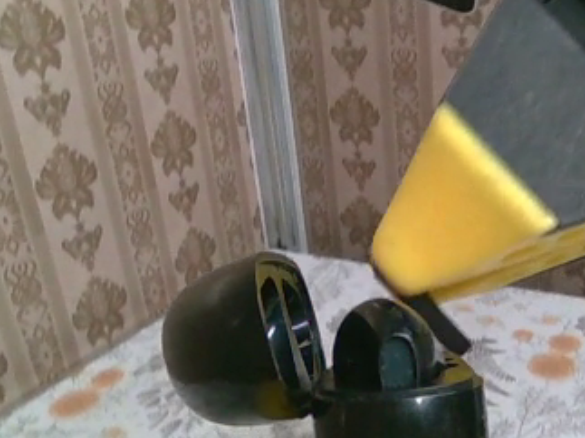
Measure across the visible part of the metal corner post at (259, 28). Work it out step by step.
Actual size ≈ 5.6 cm
Opposite edges: (235, 31), (282, 27)
Size in pixels = sqrt((282 - 235)^2 + (31 - 27)^2) = 47 px
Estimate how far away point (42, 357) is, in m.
0.661
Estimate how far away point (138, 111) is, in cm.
72.8
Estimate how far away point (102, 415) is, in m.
0.583
